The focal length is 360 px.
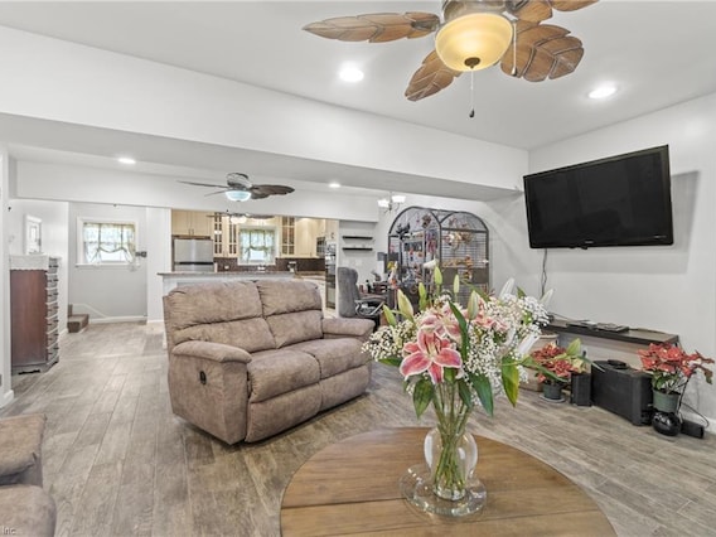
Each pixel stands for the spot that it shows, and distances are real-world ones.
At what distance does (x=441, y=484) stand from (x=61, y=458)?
8.39 ft

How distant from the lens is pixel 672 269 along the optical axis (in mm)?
2920

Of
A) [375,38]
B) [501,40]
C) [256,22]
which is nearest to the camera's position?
[501,40]

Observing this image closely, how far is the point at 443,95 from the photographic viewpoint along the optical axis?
111 inches

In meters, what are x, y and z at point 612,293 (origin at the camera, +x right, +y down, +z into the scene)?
(2.48, 0.24, 3.39)

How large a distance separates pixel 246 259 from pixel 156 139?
23.0ft

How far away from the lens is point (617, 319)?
3.34 meters

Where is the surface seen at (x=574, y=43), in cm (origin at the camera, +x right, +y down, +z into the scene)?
(98, -101, 158)

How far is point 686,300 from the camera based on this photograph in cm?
284

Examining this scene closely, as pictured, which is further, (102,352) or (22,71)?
(102,352)

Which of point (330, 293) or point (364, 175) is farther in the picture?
point (330, 293)

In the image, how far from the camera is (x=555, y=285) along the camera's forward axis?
3916 mm

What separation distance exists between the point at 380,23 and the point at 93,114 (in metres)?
1.92

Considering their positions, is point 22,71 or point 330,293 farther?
point 330,293

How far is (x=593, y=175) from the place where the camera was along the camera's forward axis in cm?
314

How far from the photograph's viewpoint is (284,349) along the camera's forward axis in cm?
312

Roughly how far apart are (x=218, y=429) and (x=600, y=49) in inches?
136

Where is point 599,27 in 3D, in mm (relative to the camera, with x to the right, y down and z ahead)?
(1355, -1353, 1952)

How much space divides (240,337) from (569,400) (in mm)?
3022

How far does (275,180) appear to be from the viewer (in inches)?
243

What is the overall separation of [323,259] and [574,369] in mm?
7287

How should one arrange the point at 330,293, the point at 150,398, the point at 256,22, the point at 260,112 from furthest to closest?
the point at 330,293 → the point at 150,398 → the point at 260,112 → the point at 256,22

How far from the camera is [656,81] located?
8.26 ft
